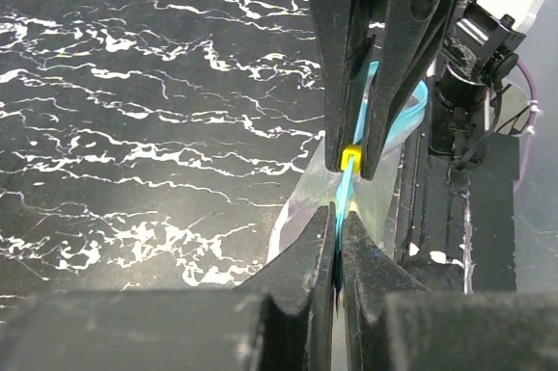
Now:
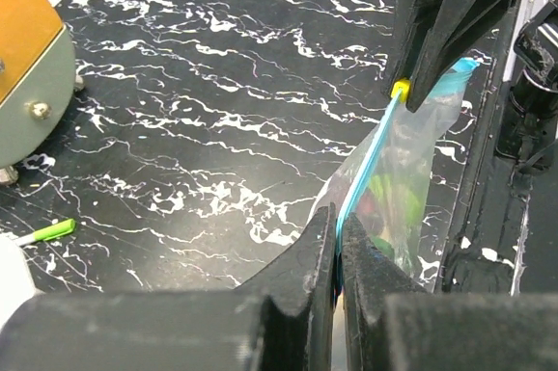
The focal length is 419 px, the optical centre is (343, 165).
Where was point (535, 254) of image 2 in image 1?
[482, 250]
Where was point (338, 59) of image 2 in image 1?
[256, 70]
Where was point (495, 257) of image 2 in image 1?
[444, 259]
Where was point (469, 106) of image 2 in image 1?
hidden
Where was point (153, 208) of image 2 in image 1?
[63, 266]
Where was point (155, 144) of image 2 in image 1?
[56, 189]
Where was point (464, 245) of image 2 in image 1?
[413, 251]
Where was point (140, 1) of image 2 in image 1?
[15, 23]
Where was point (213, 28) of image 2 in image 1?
[110, 48]
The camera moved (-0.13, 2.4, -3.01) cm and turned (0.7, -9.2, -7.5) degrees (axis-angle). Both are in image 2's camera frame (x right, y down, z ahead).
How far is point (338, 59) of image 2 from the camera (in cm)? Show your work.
In image 1: (256, 70)
Lens distortion: small
With the camera's turn undone = (256, 70) rotated by (-0.7, 9.2, 7.5) degrees = (337, 71)
Shift in y = 71 − 59 = 12 px
Pixels from centre = 71 − 165 = -94 px
Depth = (focal length × move down − pixels from centre × move ahead) ÷ shift = (419 × 2.4 − (-94) × (-3.01)) ÷ 12 = (1005.6 − 282.94) ÷ 12 = 722.66 ÷ 12 = 60.2 cm
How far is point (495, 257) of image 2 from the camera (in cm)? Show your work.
In image 1: (444, 259)
Lens distortion: small
With the camera's turn undone = (444, 259) rotated by (-0.7, 9.2, 7.5) degrees = (504, 287)
Shift in y = 287 − 257 = 30 px
Pixels from centre = 287 − 165 = 122 px
Depth = (focal length × move down − pixels from centre × move ahead) ÷ shift = (419 × 2.4 − 122 × (-3.01)) ÷ 30 = (1005.6 − (-367.22)) ÷ 30 = 1372.82 ÷ 30 = 45.8 cm
